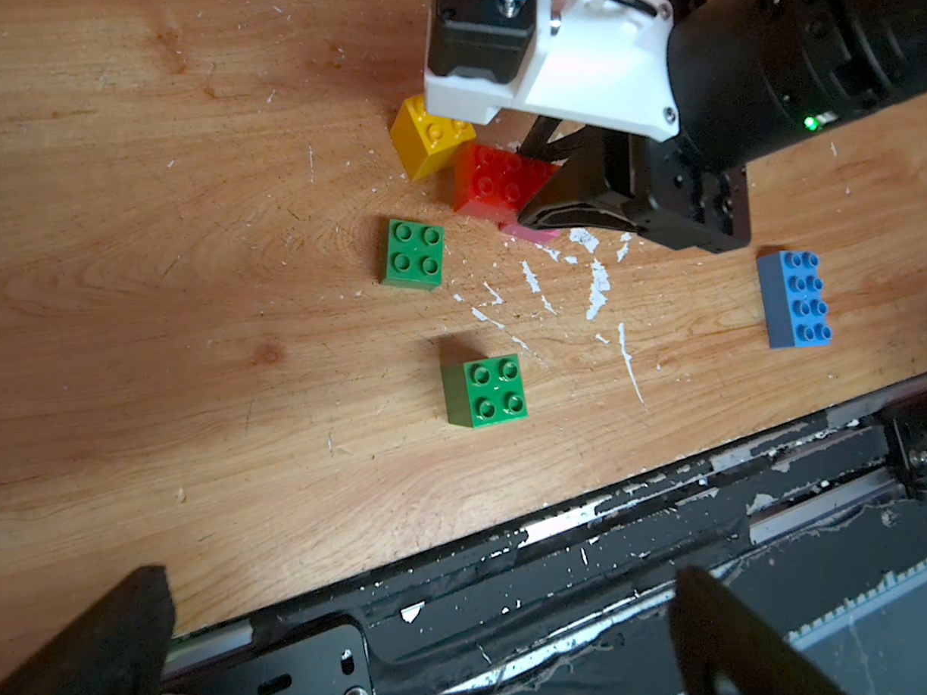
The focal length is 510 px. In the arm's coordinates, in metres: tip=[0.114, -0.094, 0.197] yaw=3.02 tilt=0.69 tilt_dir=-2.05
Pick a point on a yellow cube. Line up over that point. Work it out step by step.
Yellow cube: at (426, 136)
Going straight down, the gripper lands at: (318, 467)
Error right in the image ≈ 0.048 m
Error up in the image ≈ 0.164 m
Image right, in the arm's axes = (cos(yaw), sin(yaw)) = (cos(3.02), sin(3.02)) = (-0.993, 0.121)
Image up, in the arm's axes = (-sin(yaw), cos(yaw)) = (-0.121, -0.993)
Move = error right × image right + error up × image up = 0.048 × (-0.993, 0.121) + 0.164 × (-0.121, -0.993) = (-0.068, -0.157) m
New position = tip + move = (0.114, -0.094) + (-0.068, -0.157) = (0.046, -0.251) m
Length of the move = √((-0.068)² + (-0.157)²) = 0.171 m
Lined up to begin with (within 0.02 m)? 0.171 ≥ 0.02, so no
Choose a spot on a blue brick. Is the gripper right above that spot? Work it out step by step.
Blue brick: at (794, 303)
Going straight down, the gripper lands at: (318, 467)
Error right in the image ≈ 0.314 m
Error up in the image ≈ 0.093 m
Image right, in the arm's axes = (cos(yaw), sin(yaw)) = (cos(3.02), sin(3.02)) = (-0.993, 0.121)
Image up, in the arm's axes = (-sin(yaw), cos(yaw)) = (-0.121, -0.993)
Move = error right × image right + error up × image up = 0.314 × (-0.993, 0.121) + 0.093 × (-0.121, -0.993) = (-0.323, -0.054) m
New position = tip + move = (0.114, -0.094) + (-0.323, -0.054) = (-0.209, -0.148) m
Length of the move = √((-0.323)² + (-0.054)²) = 0.327 m
Lined up (within 0.02 m)? 0.327 ≥ 0.02, so no
